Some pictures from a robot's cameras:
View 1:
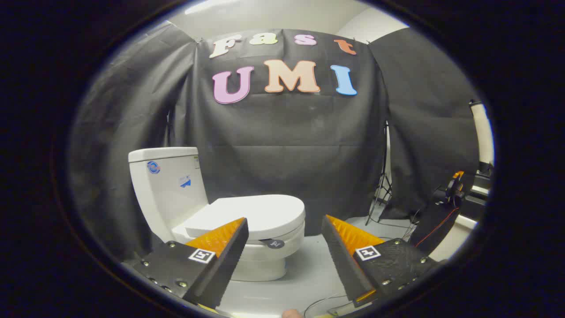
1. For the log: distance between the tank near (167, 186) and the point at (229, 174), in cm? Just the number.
49.5
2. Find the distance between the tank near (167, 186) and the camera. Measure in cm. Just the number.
39.0
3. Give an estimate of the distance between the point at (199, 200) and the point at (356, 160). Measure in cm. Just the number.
95.2
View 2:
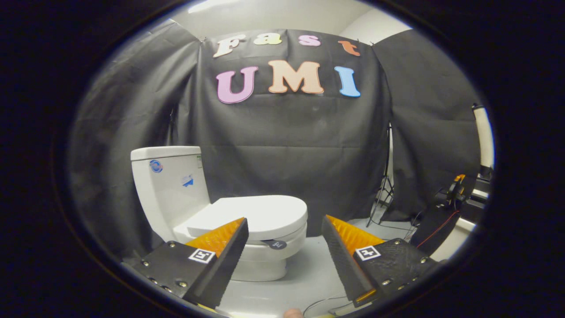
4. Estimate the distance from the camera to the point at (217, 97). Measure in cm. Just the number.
83.8
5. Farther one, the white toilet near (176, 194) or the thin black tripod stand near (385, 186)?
thin black tripod stand
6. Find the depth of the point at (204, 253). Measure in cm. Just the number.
6.4
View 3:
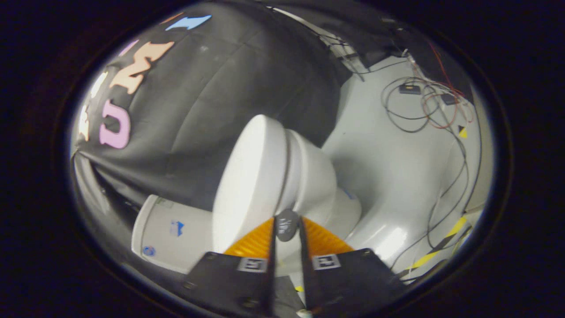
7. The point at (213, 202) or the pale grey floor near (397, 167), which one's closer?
pale grey floor near (397, 167)
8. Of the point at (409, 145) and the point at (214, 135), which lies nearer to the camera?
point at (409, 145)
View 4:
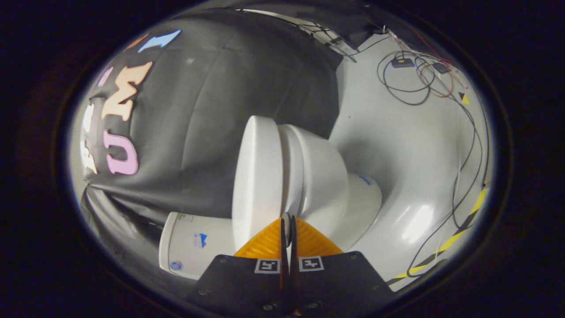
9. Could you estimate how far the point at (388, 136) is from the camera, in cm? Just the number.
42.4
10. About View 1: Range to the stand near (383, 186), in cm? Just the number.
101.5
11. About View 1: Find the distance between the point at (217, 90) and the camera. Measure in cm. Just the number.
82.6
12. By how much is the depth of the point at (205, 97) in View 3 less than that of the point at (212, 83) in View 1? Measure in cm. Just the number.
32.5
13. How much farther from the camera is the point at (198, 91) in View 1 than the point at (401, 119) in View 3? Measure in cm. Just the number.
38.7
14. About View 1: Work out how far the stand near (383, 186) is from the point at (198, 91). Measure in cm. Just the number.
171.5
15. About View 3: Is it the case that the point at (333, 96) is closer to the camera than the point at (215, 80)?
No
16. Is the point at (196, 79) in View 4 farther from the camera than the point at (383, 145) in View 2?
No
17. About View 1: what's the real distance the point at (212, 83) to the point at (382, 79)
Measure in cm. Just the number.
138.9
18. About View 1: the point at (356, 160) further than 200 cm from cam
No
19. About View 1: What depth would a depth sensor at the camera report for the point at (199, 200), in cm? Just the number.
57.7
